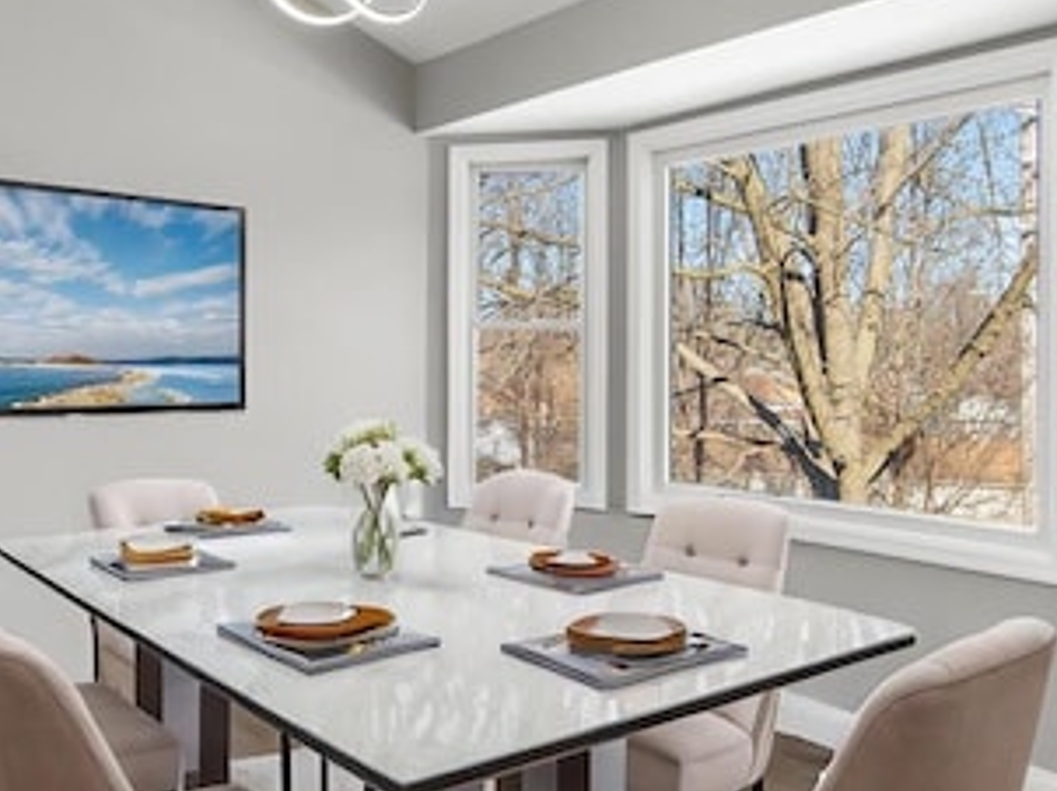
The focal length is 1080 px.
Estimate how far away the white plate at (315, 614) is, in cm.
184.0
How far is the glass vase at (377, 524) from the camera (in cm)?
231.6
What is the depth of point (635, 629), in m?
1.766
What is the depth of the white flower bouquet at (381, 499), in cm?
231.1
